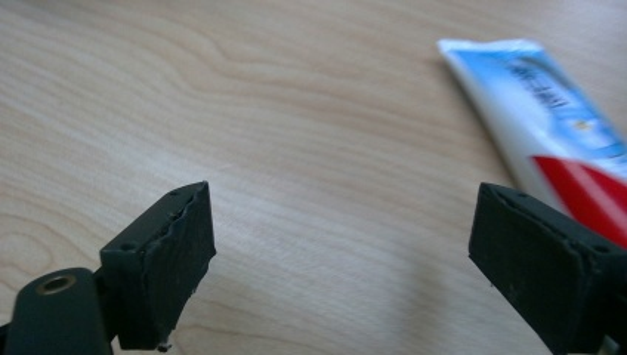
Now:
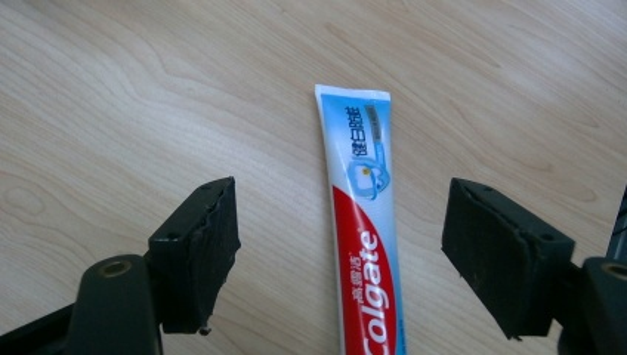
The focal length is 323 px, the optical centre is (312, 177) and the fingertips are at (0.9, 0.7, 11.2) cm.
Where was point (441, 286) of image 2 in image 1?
out of view
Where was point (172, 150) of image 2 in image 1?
[248, 151]
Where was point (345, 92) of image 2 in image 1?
[478, 46]
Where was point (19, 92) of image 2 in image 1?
[33, 105]
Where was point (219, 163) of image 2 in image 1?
[322, 160]
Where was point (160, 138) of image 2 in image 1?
[229, 137]
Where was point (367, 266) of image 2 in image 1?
out of view
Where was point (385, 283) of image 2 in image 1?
out of view
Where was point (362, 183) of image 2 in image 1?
[587, 141]
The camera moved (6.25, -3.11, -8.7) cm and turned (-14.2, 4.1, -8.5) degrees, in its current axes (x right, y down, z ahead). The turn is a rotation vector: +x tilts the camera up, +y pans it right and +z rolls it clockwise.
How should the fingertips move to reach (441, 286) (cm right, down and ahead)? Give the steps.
In image 1: out of view, so can't triangulate
Depth by eye: about 22.0 cm
Right of the camera = (x - centre x) * depth / focal length = (441 - 312) * 22.0 / 323 = 8.8 cm
Down from the camera = (y - centre y) * depth / focal length = (286 - 177) * 22.0 / 323 = 7.4 cm
Offset = (right, down, depth) - fingertips = (8.8, 7.4, 22.0) - (0.9, 0.7, 11.2) = (7.9, 6.7, 10.8) cm
Between the fingers? no
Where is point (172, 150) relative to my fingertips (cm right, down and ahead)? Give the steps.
In image 1: (248, 151)
Lens distortion: small
Without the rotation = (248, 151) rotated by (14.2, -4.1, 8.5) degrees = (230, 54)
Shift in y = 54 - 150 = -96 px
Pixels from centre = 54 - 177 = -123 px
Depth = (focal length * move down - pixels from centre * move ahead) / shift = (323 * (-3.11) - (-123) * (-8.7)) / (-96) = (-1004.53 - 1070.1) / (-96) = -2074.63 / (-96) = 21.6 cm
Right of the camera = (x - centre x) * depth / focal length = (172 - 312) * 21.6 / 323 = -9.4 cm
Down from the camera = (y - centre y) * depth / focal length = (150 - 177) * 21.6 / 323 = -1.8 cm
Offset = (right, down, depth) - fingertips = (-9.4, -1.8, 21.6) - (0.9, 0.7, 11.2) = (-10.3, -2.5, 10.4) cm
Between the fingers? no
